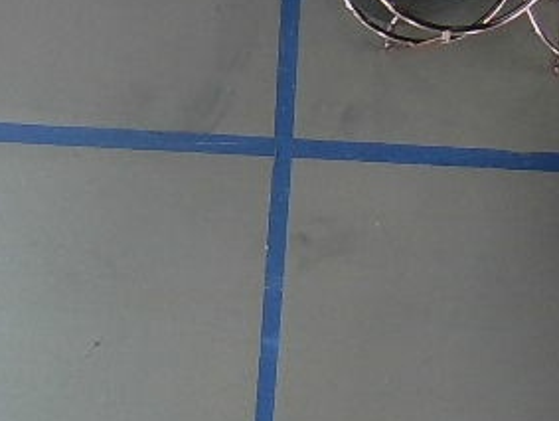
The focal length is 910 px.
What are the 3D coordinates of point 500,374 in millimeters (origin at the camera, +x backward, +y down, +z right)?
(-496, 90, 121)

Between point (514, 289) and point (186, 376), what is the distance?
0.182 meters

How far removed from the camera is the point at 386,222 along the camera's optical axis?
48.4cm

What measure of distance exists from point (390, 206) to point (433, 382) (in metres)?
0.100

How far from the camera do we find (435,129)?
48.0 cm

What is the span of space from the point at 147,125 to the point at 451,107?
157mm

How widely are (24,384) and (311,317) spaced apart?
0.158m

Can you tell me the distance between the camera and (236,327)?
0.485m

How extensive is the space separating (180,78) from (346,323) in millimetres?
155

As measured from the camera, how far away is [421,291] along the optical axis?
1.604ft

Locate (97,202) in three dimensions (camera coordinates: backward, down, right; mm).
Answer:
(-474, -4, -95)

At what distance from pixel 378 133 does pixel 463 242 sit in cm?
7.4

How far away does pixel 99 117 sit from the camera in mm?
470

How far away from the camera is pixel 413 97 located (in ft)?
1.567

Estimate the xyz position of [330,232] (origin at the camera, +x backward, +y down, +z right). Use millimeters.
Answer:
(-483, 12, 27)

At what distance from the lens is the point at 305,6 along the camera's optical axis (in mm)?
470

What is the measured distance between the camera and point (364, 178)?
1.577 ft

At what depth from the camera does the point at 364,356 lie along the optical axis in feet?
1.610
